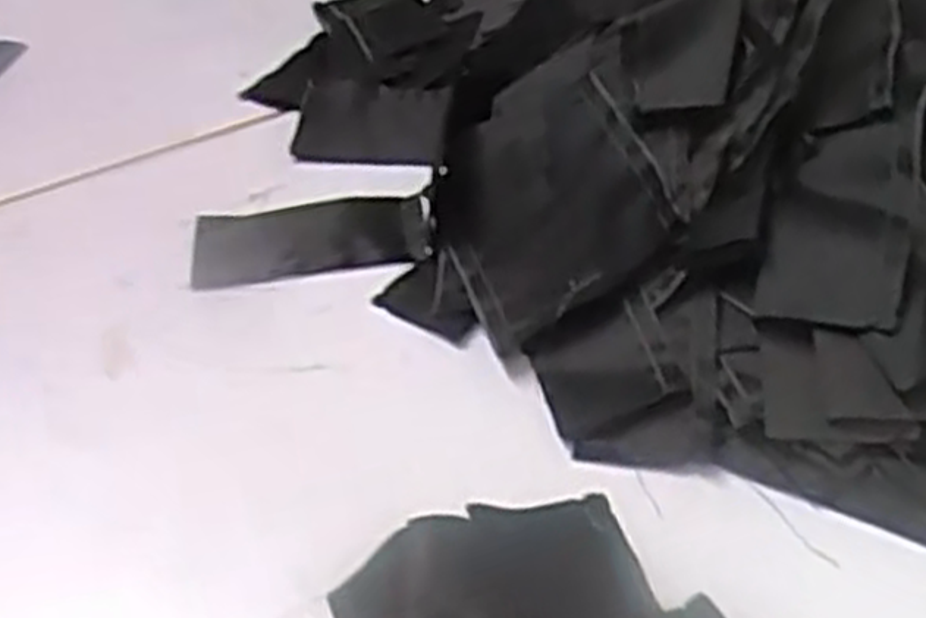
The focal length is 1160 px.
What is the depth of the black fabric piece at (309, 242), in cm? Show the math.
Edges: (192, 254), (429, 224)
Physical span: about 12.0 cm
Span in the image = sqrt((429 - 192)^2 + (254 - 224)^2) = 239 px
Distance = focal length * physical span / span in the image = 1160 * 12.0 / 239 = 58.2 cm
